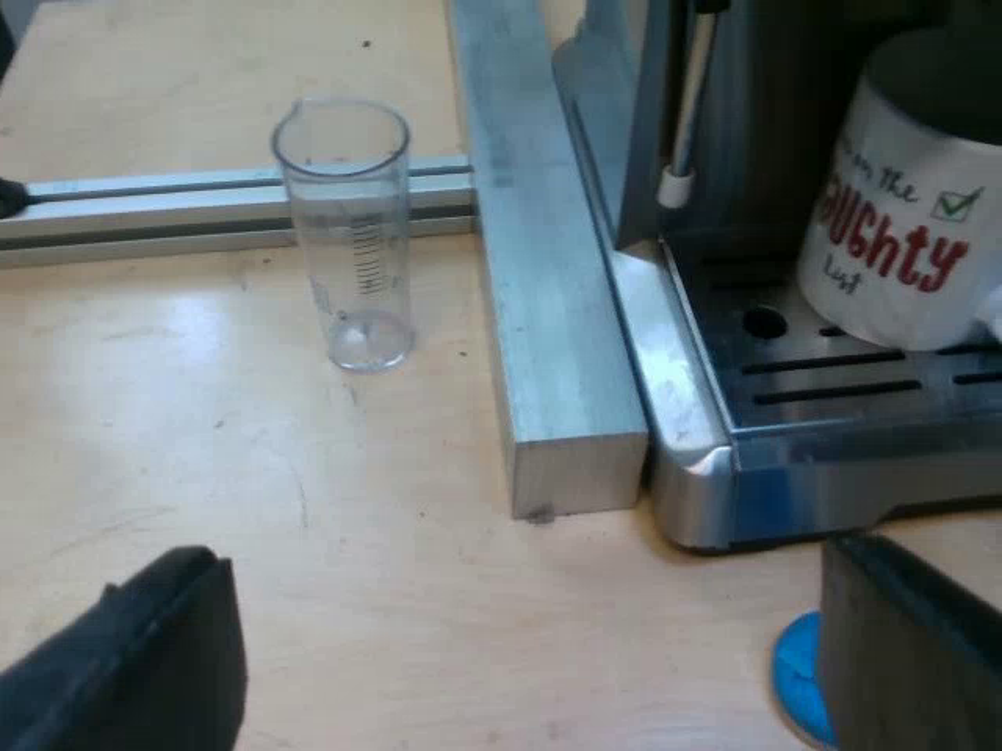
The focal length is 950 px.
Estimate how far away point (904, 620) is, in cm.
9.6
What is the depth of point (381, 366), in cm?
43.4
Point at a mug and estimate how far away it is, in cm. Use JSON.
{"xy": [916, 219], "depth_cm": 32.6}
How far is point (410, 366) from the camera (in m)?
0.44
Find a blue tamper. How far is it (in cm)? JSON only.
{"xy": [799, 681], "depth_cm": 32.7}
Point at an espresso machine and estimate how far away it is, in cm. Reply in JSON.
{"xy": [752, 94], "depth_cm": 36.2}
